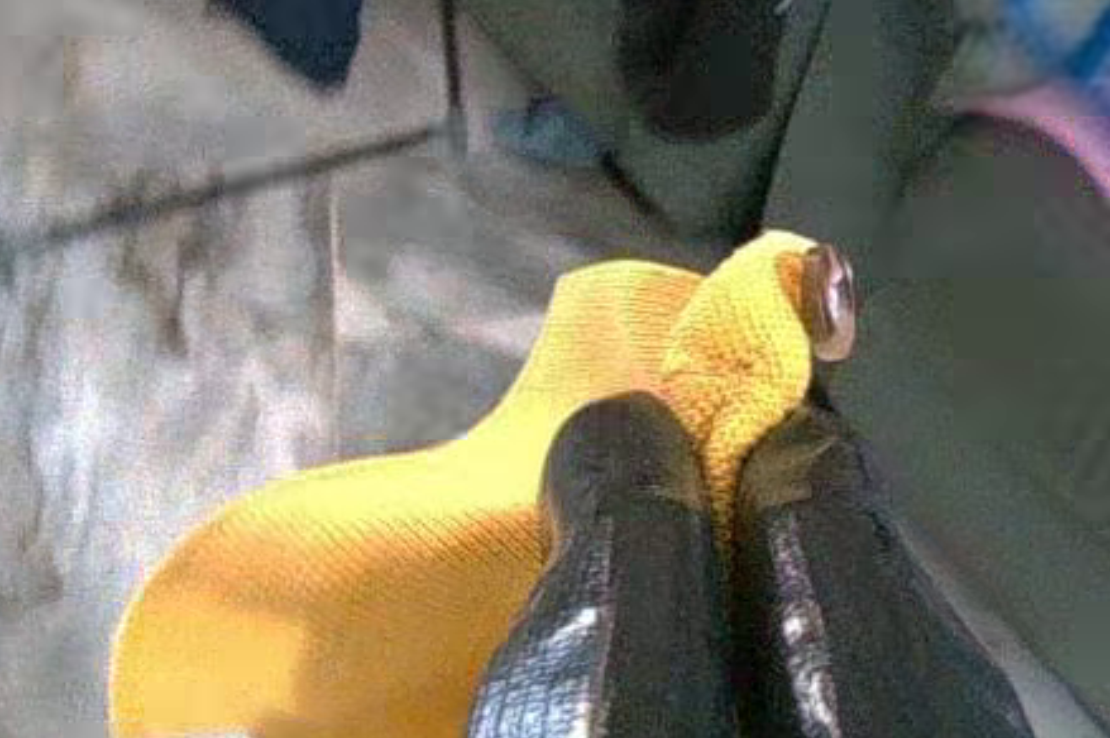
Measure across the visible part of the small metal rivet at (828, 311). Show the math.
True size: about 1.1 cm
Endpoints: (828, 246), (828, 360)
Size in pixels = 360 - 246 = 114 px
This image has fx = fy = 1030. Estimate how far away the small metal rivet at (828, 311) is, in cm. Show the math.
Depth = focal length * true size / size in pixels = 1030 * 1.1 / 114 = 9.9 cm
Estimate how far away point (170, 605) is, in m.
0.123
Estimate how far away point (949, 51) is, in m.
0.849
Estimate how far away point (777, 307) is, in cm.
9.1
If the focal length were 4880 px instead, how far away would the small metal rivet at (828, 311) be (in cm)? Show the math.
Depth = focal length * true size / size in pixels = 4880 * 1.1 / 114 = 47.1 cm
